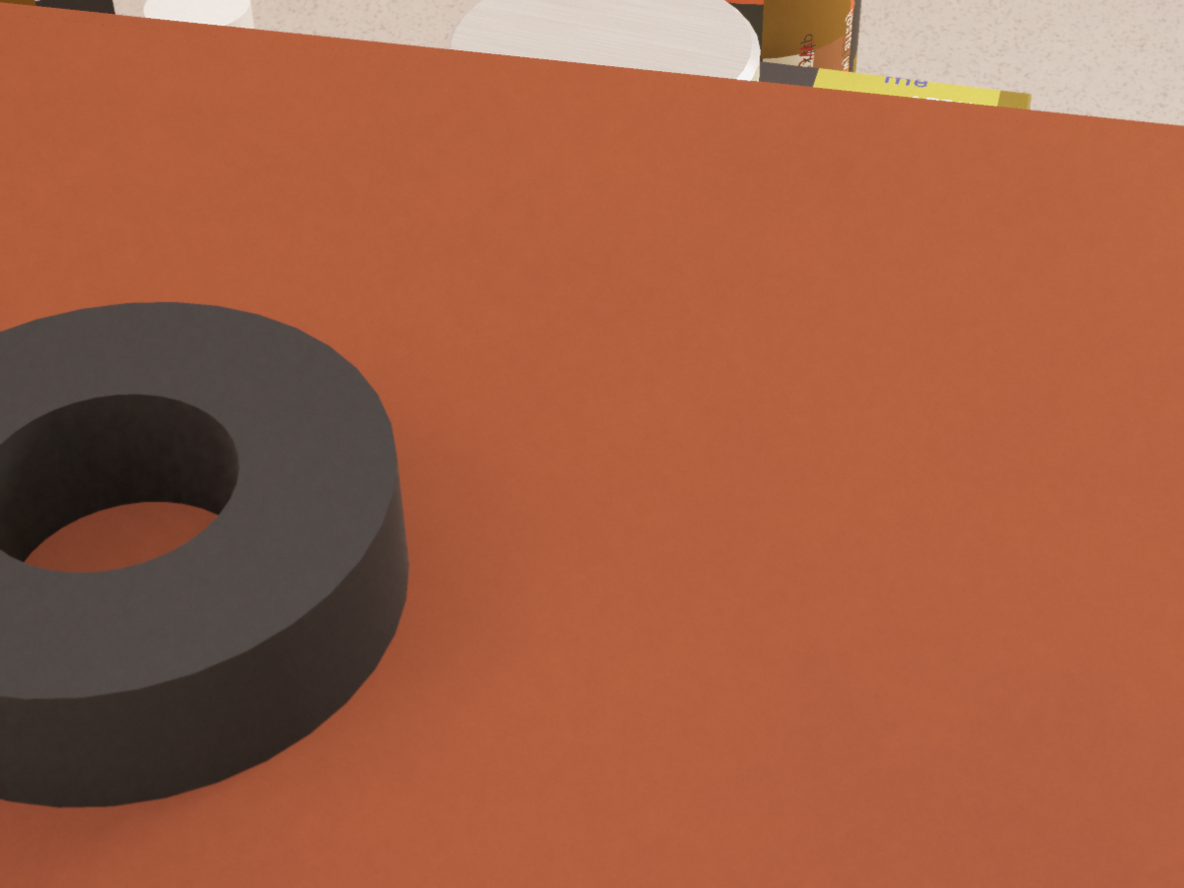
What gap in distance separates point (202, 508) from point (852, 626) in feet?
0.29

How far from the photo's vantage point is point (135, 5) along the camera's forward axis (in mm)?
2081

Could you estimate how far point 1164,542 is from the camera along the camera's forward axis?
0.26m

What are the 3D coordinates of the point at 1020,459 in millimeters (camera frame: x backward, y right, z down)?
(-272, 58, 2)

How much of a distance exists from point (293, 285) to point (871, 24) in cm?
179.8

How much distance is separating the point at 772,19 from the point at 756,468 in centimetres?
35.8

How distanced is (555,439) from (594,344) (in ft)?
0.07

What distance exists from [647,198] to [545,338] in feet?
0.13

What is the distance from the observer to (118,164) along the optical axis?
1.081 feet

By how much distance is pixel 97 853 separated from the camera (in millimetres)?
225

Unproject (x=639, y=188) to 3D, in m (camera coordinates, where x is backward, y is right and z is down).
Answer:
(-0.321, 0.008, -0.041)

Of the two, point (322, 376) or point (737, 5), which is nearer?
point (322, 376)

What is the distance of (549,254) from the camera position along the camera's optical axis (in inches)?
12.15

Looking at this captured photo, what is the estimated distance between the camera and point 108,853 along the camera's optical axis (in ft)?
0.74

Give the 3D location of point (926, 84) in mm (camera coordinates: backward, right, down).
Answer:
(-595, 100, -107)

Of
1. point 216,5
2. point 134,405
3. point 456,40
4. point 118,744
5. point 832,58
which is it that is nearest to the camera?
point 118,744

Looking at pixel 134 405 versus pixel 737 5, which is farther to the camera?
pixel 737 5

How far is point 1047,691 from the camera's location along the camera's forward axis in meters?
0.24

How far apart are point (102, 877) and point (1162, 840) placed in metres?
0.12

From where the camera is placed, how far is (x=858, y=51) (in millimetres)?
1986

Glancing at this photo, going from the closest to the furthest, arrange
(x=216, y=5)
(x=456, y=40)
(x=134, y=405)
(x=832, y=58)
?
1. (x=134, y=405)
2. (x=456, y=40)
3. (x=216, y=5)
4. (x=832, y=58)

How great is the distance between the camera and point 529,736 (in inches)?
9.33

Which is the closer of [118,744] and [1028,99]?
[118,744]
